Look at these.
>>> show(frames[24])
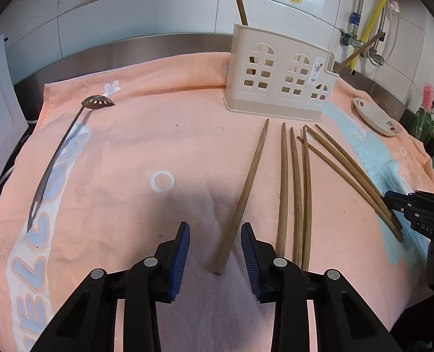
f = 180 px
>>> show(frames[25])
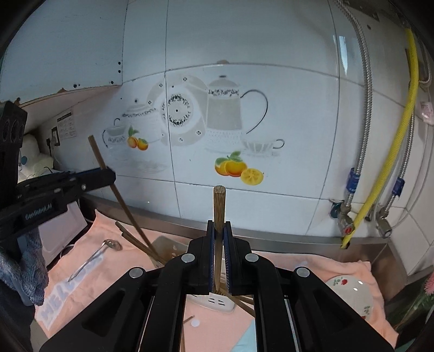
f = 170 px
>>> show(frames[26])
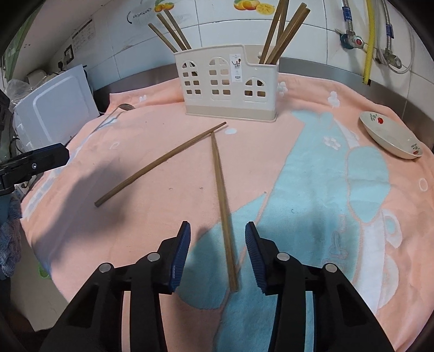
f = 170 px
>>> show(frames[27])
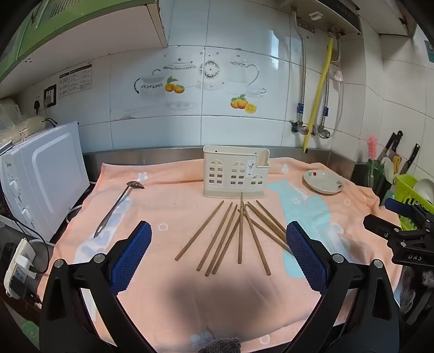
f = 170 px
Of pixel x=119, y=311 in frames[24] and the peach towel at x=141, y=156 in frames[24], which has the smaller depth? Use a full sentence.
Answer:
Between pixel x=119, y=311 in frames[24] and the peach towel at x=141, y=156 in frames[24], the one more in the foreground is pixel x=119, y=311 in frames[24].
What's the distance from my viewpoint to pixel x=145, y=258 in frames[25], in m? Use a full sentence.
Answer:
From where the picture was taken, pixel x=145, y=258 in frames[25] is about 0.429 m away.
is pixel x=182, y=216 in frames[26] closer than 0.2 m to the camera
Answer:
Yes.
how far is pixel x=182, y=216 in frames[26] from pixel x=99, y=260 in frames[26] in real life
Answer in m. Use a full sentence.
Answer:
Measured in 3D, the distance from pixel x=99, y=260 in frames[26] to pixel x=182, y=216 in frames[26] is 0.103 m.
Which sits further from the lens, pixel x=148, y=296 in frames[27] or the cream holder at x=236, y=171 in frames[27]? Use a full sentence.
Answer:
Between the cream holder at x=236, y=171 in frames[27] and pixel x=148, y=296 in frames[27], the one lying at greater depth is the cream holder at x=236, y=171 in frames[27].
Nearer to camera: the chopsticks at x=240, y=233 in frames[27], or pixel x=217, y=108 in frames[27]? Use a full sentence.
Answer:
The chopsticks at x=240, y=233 in frames[27] and pixel x=217, y=108 in frames[27] differ in depth, and the closer of them is the chopsticks at x=240, y=233 in frames[27].
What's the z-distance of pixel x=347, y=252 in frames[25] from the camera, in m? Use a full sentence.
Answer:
From the lens, pixel x=347, y=252 in frames[25] is about 0.318 m away.
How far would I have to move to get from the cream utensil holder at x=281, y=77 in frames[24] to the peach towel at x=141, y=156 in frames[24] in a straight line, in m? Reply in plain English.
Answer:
Straight-line distance, the cream utensil holder at x=281, y=77 in frames[24] to the peach towel at x=141, y=156 in frames[24]: 0.227 m.
